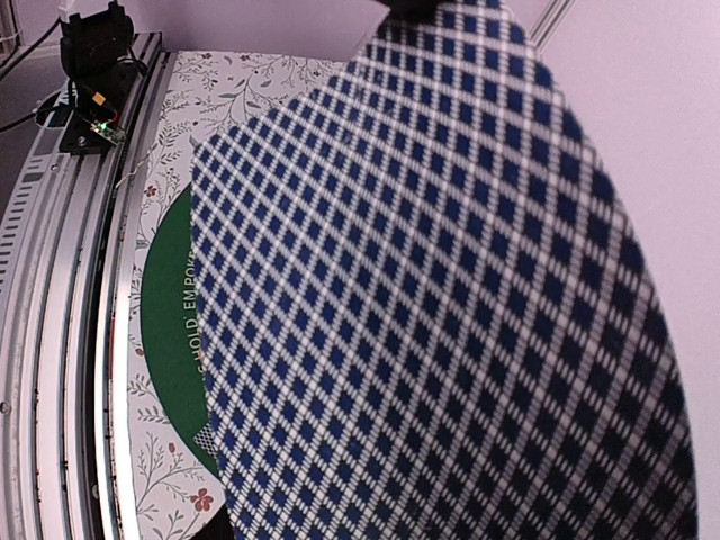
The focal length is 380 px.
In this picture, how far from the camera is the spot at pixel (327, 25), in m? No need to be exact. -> Its depth is about 0.60 metres.
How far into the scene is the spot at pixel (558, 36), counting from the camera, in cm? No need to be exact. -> 62 centimetres or so.
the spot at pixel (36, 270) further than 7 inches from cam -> yes
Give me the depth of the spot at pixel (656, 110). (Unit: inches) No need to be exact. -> Close to 18 inches.
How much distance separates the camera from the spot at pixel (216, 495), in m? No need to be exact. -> About 0.25 metres from the camera.
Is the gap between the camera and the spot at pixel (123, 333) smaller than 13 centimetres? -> no
